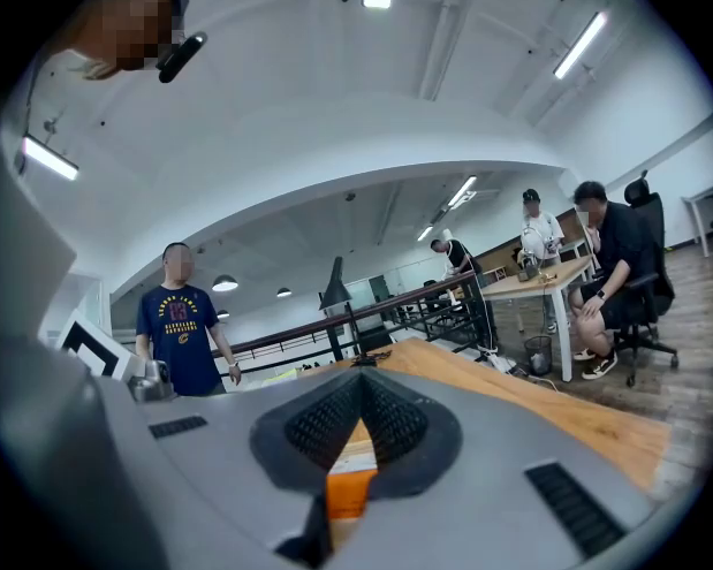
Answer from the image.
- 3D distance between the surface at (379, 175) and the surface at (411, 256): 5.71 m.
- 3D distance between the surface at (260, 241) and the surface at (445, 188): 5.14 m.
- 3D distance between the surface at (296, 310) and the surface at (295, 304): 0.22 m.
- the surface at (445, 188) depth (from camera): 4.02 m.
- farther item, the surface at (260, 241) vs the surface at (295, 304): The surface at (295, 304).
